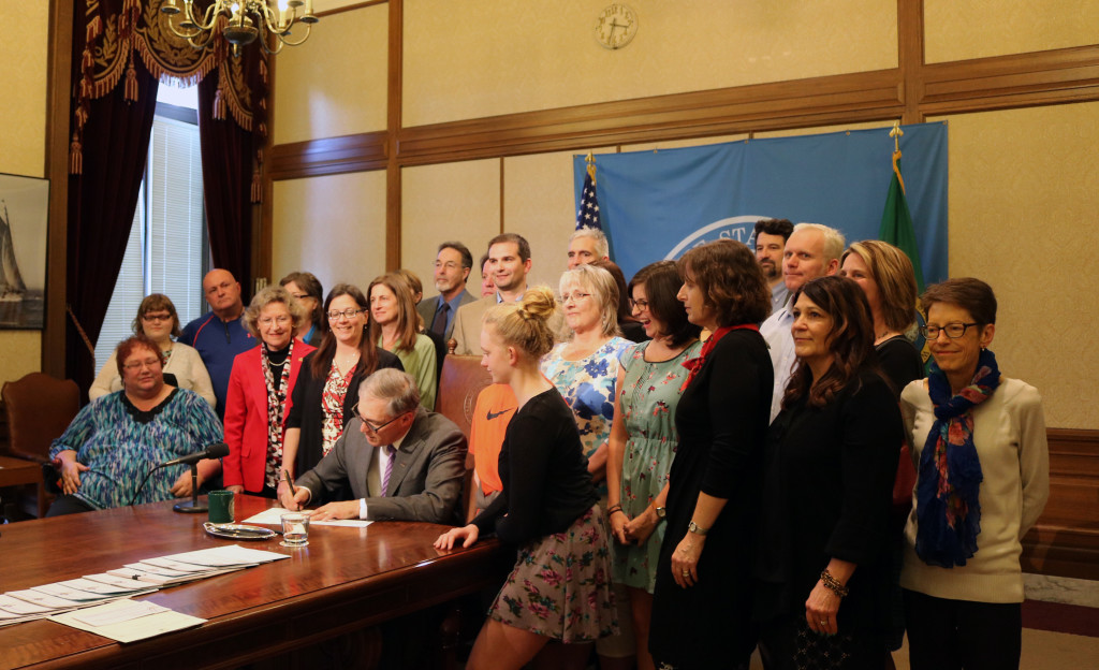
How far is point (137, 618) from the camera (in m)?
1.794
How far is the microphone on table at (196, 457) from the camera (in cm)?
284.0
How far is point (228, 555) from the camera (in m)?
2.303
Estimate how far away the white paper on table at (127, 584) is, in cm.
206.1
